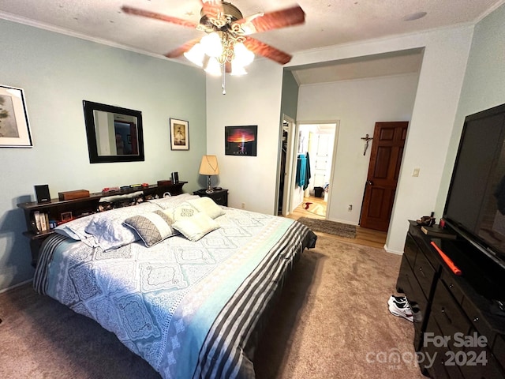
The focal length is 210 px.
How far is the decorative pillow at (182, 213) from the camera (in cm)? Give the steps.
Edges: (168, 217), (194, 207)
True span across the line of sight ≈ 29.4 cm
Span in pixels = √((194 − 168)² + (217 − 207)²) = 28 px
Depth = focal length × true span ÷ span in pixels = 210 × 29.4 ÷ 28 = 220.5 cm
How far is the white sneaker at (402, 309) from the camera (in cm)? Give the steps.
Edges: (388, 309), (411, 309)
True span across the line of sight ≈ 21.1 cm
Span in pixels = 411 − 388 = 23 px
Depth = focal length × true span ÷ span in pixels = 210 × 21.1 ÷ 23 = 192.7 cm
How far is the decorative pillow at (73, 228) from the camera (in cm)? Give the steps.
Edges: (54, 229), (91, 219)
True span across the line of sight ≈ 34.3 cm
Span in pixels = √((91 − 54)² + (229 − 219)²) = 38 px
Depth = focal length × true span ÷ span in pixels = 210 × 34.3 ÷ 38 = 189.6 cm
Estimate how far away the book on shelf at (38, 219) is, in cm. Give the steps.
Edges: (36, 211), (39, 231)
True span across the line of sight ≈ 18.9 cm
Span in pixels = √((39 − 36)² + (231 − 211)²) = 20 px
Depth = focal length × true span ÷ span in pixels = 210 × 18.9 ÷ 20 = 198.4 cm
